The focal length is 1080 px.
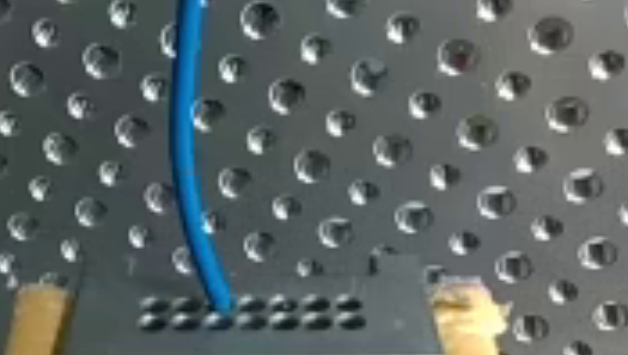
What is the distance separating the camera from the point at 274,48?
244mm

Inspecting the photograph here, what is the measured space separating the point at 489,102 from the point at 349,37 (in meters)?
0.04

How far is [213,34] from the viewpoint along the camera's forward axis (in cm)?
24.3

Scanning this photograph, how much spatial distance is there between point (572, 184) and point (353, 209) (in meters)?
0.05

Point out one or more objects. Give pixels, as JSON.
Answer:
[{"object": "blue cable", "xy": [191, 34]}, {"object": "grey metal connector block", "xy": [249, 346]}]

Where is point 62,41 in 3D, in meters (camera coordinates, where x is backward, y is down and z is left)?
(-0.247, -0.032, 0.058)

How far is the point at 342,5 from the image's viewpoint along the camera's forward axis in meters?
0.24

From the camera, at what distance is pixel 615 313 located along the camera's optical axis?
27.8 centimetres

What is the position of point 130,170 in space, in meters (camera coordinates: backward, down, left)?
(-0.265, -0.002, 0.045)

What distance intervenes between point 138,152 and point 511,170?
8.9 centimetres

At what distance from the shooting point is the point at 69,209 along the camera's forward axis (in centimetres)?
27.3

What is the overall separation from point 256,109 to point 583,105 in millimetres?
74

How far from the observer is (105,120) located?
0.846 ft

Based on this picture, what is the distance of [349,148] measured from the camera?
257 millimetres

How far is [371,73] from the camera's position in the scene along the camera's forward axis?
0.817ft
